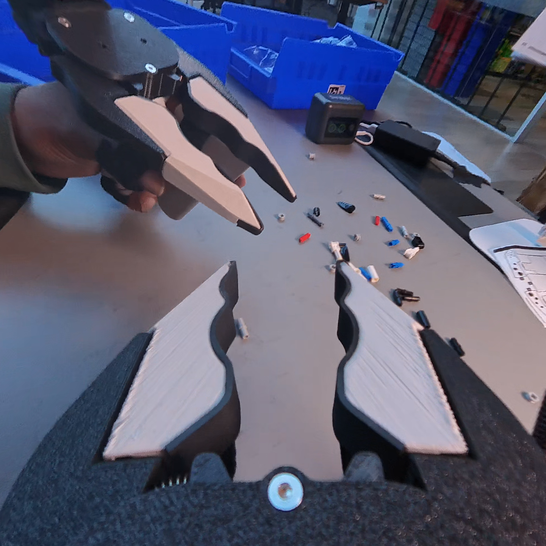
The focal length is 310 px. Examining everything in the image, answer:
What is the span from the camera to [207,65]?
0.467 m

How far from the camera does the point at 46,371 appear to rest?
0.181 metres

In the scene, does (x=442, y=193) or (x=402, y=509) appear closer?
(x=402, y=509)

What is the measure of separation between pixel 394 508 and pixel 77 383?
7.45 inches

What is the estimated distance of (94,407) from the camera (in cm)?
7.0

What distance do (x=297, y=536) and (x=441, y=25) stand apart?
5798 millimetres

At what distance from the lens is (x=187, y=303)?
10.7 centimetres

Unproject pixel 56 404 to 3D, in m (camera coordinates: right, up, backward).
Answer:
(-0.118, -0.073, -0.169)

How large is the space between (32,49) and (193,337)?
1.820 feet

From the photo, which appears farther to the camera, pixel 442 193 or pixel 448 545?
pixel 442 193

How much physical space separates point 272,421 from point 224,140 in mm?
190

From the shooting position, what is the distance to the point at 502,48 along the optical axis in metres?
3.803

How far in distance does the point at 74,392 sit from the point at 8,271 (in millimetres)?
114

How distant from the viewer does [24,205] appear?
0.917 feet

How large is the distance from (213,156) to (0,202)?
6.95 inches

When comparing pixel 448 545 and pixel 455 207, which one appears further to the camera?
pixel 455 207

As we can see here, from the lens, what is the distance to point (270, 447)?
0.551 ft

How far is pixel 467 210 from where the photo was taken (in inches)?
16.62

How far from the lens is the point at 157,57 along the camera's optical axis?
0.204 metres

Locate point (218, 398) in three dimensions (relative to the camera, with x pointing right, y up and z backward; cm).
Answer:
(-1.3, -3.0, -7.1)

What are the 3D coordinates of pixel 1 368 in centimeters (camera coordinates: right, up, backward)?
(-15.3, -5.5, -17.8)
